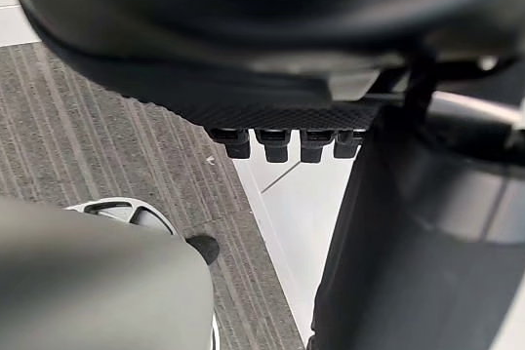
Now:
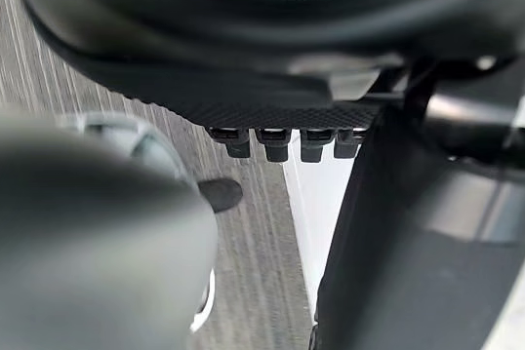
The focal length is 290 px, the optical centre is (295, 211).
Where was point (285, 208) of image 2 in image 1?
[262, 253]
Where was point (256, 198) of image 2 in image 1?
[232, 249]
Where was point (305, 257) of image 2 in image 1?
[291, 297]
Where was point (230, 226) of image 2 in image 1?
[212, 282]
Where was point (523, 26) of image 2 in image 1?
on the gripper
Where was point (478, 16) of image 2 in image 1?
on the gripper
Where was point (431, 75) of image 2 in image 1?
on the gripper
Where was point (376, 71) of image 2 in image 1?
on the gripper
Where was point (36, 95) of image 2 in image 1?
out of view
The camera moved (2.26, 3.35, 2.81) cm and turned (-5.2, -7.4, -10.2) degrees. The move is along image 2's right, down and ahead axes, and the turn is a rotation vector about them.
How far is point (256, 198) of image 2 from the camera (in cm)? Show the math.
In image 1: (232, 249)
Lens distortion: small
Without the rotation = (232, 249) rotated by (5.2, 7.4, 10.2) degrees = (267, 214)
Disparity in y = 214 - 198 = 16 px
Pixels from centre = 214 - 211 = 3 px
Depth = (focal length · move down - pixels from centre · move ahead) / disparity = (290 · 3.35 - 3 · 2.81) / 16 = (971.5 - 8.43) / 16 = 963.07 / 16 = 60.2 cm
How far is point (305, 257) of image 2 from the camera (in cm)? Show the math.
In image 1: (291, 297)
Lens distortion: small
Without the rotation = (291, 297) rotated by (5.2, 7.4, 10.2) degrees = (315, 271)
Disparity in y = 271 - 257 = 14 px
Pixels from centre = 271 - 211 = 60 px
Depth = (focal length · move down - pixels from centre · move ahead) / disparity = (290 · 3.35 - 60 · 2.81) / 14 = (971.5 - 168.6) / 14 = 802.9 / 14 = 57.4 cm
